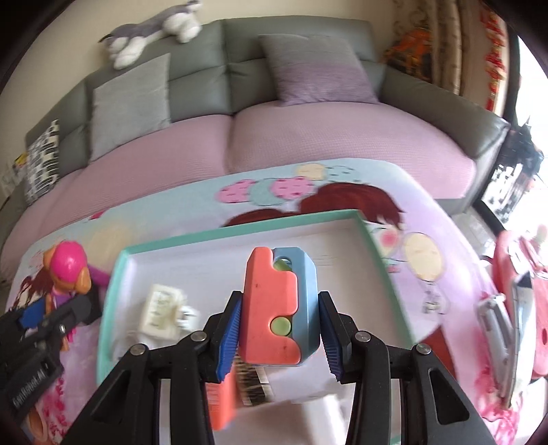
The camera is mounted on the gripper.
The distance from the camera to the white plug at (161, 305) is 17.2 cm.
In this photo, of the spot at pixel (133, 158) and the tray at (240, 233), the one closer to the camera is the tray at (240, 233).
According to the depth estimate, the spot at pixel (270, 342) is 9.3 cm from the camera.
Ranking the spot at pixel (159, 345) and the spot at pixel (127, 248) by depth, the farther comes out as the spot at pixel (127, 248).
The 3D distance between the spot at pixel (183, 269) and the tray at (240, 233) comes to 8.0 cm.
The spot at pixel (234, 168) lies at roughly 43.3 cm from the camera.
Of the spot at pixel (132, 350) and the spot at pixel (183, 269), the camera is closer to the spot at pixel (132, 350).
